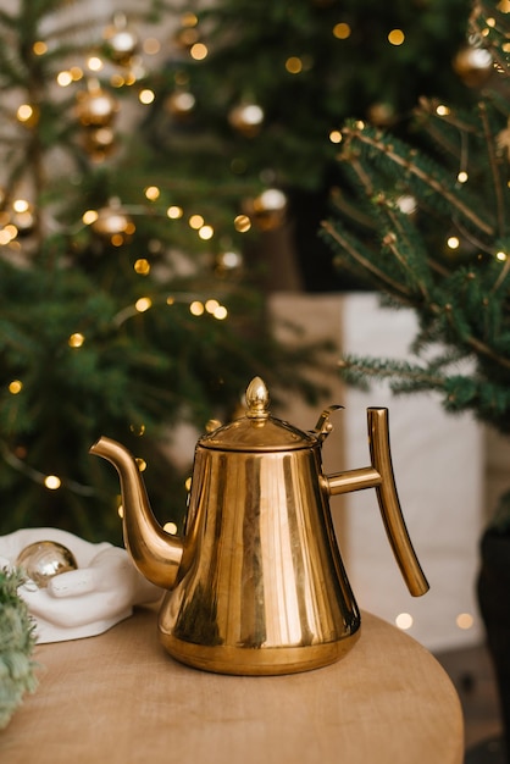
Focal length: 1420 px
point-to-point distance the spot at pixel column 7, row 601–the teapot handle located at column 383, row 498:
0.28 metres
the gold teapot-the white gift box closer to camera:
The gold teapot
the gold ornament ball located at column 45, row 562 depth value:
1.06 metres
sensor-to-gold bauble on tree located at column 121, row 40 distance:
1.78 metres
